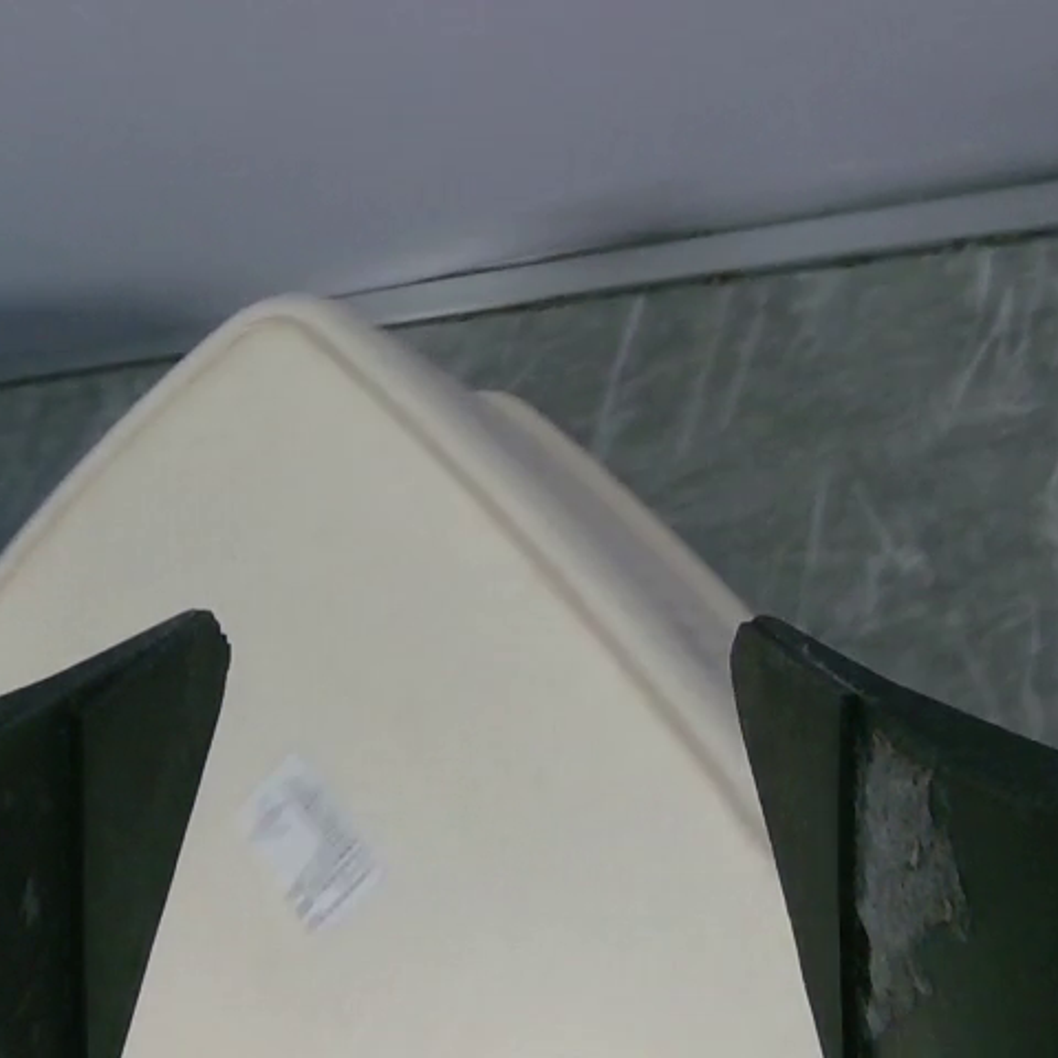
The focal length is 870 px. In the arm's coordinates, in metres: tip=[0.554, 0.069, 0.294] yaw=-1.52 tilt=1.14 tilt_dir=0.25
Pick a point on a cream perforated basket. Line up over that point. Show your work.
Cream perforated basket: at (477, 838)
Where the gripper would land: (624, 651)
Gap right in the picture ≈ -0.043 m
Gap up in the picture ≈ -0.049 m
Picture right, in the arm's axes = (cos(yaw), sin(yaw)) = (cos(-1.52), sin(-1.52)) = (0.051, -0.999)
Picture up, in the arm's axes = (-sin(yaw), cos(yaw)) = (0.999, 0.051)
Move = gap right × picture right + gap up × picture up = -0.043 × (0.051, -0.999) + (-0.049) × (0.999, 0.051) = (-0.051, 0.040) m
Goal = tip + move = (0.554, 0.069) + (-0.051, 0.040) = (0.503, 0.109) m
Length of the move = √((-0.051)² + 0.040²) = 0.065 m
Lined up before the move (within 0.02 m)? 0.065 ≥ 0.02, so no
